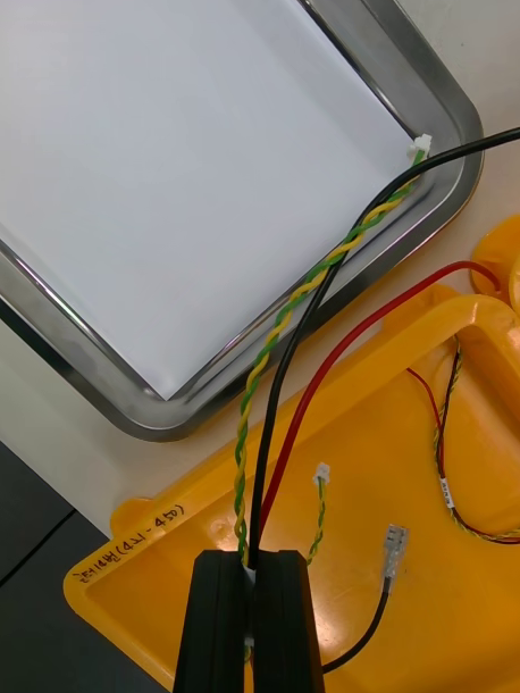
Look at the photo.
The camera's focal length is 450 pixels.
Question: Compute the depth of the tray at pixel (449, 98) in camera coordinates. Use inches. Roughly is fine.
Answer: 8 in

Question: Compute the depth of pixel (514, 206) in camera coordinates. Use inches. Roughly is fine.
Answer: 10 in

Question: Compute the depth of pixel (377, 652) in camera coordinates. Use inches. Roughly is fine.
Answer: 14 in

Question: Compute the depth of pixel (455, 510) in camera coordinates. Use inches. Roughly is fine.
Answer: 12 in

Question: Compute the depth of pixel (11, 522) in camera coordinates. Use inches. Roughly is fine.
Answer: 25 in

Question: Compute the depth of pixel (36, 375) in camera coordinates. Use inches. Roughly is fine.
Answer: 12 in

Question: Where along the depth axis is pixel (469, 443), counting from the camera (inches)? Roughly is fine.
Answer: 12 in

